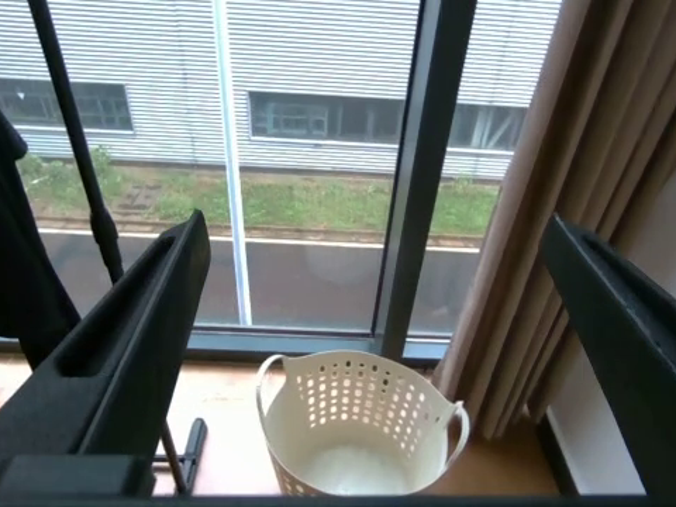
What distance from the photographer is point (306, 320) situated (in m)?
1.604

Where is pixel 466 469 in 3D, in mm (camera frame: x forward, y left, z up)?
(1246, -360, -601)

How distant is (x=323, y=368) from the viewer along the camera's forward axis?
1166mm

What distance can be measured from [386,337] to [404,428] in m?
0.259

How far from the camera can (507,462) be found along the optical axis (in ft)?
4.191

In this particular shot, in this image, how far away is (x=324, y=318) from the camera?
62.98 inches

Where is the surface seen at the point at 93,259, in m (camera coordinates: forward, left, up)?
(1.369, 0.733, -0.019)

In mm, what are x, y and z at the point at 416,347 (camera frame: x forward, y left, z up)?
(1521, -265, -315)

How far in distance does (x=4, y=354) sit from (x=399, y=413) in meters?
1.250

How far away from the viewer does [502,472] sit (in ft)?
4.096

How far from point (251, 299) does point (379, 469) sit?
67.7cm

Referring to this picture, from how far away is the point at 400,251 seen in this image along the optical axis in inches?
44.50

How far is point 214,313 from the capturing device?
1561 millimetres

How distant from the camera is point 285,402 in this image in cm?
110.3

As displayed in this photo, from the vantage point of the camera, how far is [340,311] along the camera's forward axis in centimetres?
158.2
